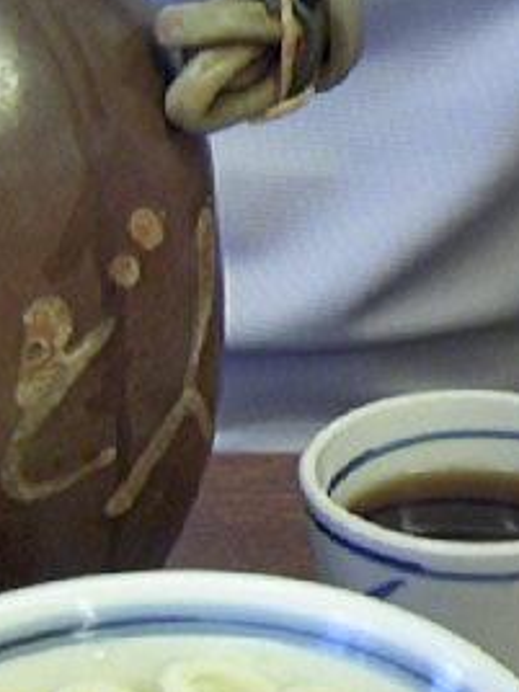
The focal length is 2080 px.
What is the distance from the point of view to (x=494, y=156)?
3.76 ft

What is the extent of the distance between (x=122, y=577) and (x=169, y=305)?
98mm

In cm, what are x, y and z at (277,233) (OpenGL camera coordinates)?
(1, 6, -115)

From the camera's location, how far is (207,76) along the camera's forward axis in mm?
696

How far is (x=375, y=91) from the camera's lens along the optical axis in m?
1.15

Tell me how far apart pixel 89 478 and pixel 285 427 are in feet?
1.46

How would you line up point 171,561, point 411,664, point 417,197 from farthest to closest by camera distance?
point 417,197
point 171,561
point 411,664

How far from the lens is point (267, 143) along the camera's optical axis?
1147mm

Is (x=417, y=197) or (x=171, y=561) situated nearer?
(x=171, y=561)

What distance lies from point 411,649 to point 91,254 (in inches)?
6.5

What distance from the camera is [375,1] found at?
115 cm

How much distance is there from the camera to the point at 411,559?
708 mm

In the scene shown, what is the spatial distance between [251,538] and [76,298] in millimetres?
233

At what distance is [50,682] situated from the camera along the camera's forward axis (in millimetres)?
664

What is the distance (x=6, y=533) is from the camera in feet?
2.33

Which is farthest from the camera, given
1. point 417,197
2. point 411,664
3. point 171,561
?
point 417,197

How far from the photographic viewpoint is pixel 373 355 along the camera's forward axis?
45.9 inches

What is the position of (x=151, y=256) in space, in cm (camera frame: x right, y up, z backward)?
(-4, 3, -70)

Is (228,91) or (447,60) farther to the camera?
(447,60)

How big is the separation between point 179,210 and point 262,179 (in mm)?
427

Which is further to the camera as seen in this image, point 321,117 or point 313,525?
point 321,117

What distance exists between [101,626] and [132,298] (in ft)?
0.36

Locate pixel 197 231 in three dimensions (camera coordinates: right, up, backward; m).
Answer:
(-0.02, 0.04, -0.73)
